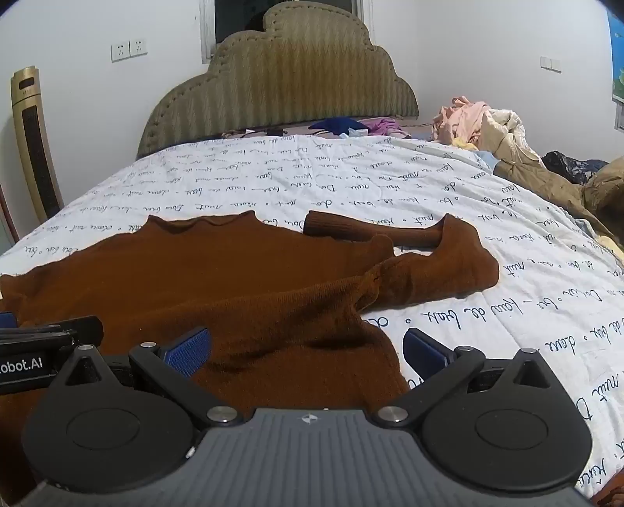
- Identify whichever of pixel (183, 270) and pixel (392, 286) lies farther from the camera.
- pixel (183, 270)
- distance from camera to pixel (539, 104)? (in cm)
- 119.3 centimeters
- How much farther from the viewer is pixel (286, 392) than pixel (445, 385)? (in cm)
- 11.7 centimeters
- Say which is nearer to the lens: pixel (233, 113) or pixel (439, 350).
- pixel (439, 350)
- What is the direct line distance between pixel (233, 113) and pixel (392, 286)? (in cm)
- 135.9 centimeters
